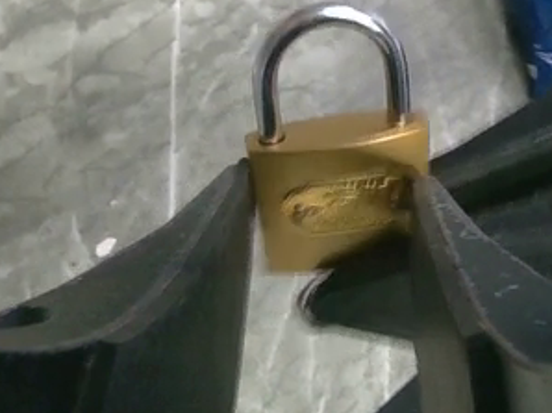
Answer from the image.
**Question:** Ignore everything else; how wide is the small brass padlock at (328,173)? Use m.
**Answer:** About 0.036 m

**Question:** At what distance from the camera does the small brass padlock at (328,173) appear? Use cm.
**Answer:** About 14.3 cm

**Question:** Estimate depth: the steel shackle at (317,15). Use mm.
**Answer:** About 138 mm

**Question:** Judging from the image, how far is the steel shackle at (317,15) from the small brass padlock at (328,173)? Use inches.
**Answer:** About 1.2 in

